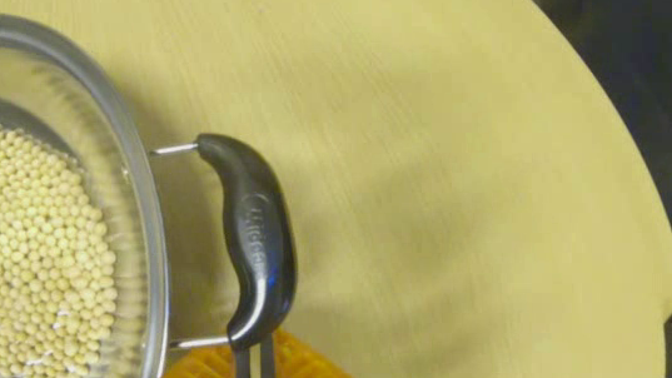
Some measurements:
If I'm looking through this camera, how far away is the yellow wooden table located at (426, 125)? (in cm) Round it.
25 centimetres
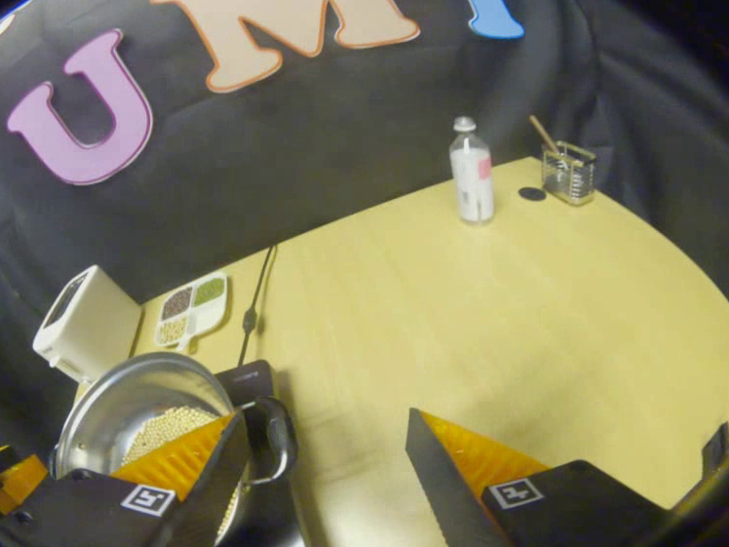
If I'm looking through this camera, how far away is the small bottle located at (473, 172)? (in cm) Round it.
43 centimetres
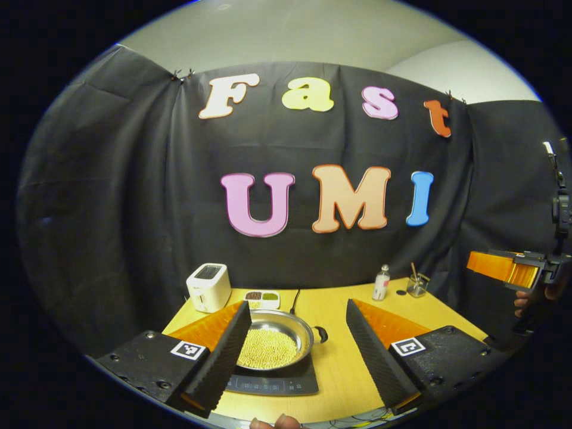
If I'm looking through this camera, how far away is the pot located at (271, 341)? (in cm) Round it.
44 centimetres
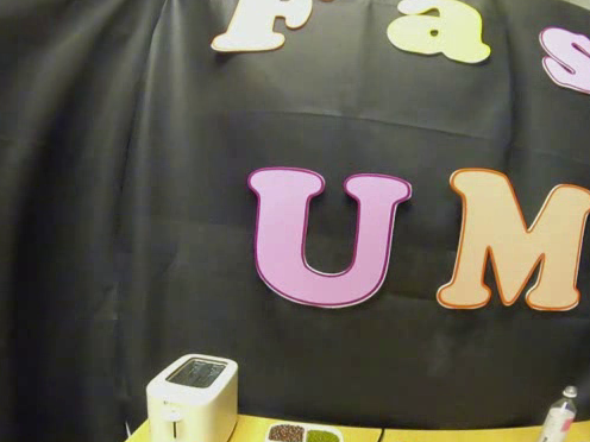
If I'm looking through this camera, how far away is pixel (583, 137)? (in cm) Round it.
63 centimetres
